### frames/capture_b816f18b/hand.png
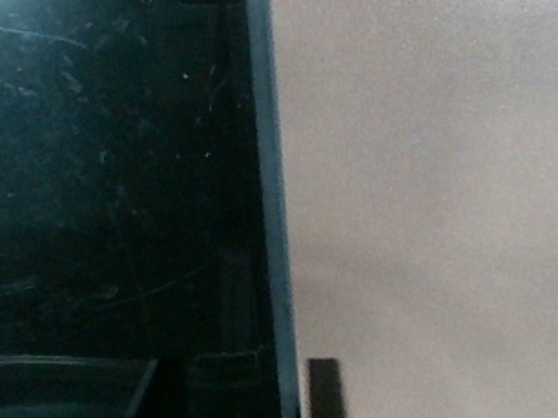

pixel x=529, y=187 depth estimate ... 22.8 cm
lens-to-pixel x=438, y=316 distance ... 24.2 cm
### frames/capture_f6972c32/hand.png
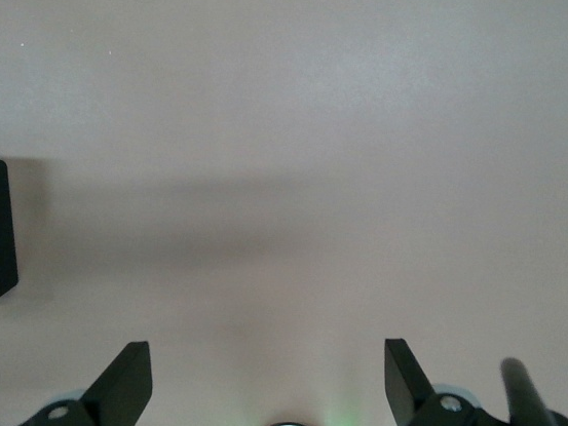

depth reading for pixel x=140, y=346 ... 14.8 cm
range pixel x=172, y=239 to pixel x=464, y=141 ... 50.5 cm
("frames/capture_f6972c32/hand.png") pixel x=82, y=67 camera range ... 62.8 cm
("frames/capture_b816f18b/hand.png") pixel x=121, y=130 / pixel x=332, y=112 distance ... 6.6 cm
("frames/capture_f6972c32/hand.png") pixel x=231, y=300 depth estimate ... 70.2 cm
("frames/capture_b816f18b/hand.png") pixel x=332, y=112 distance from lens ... 22.2 cm
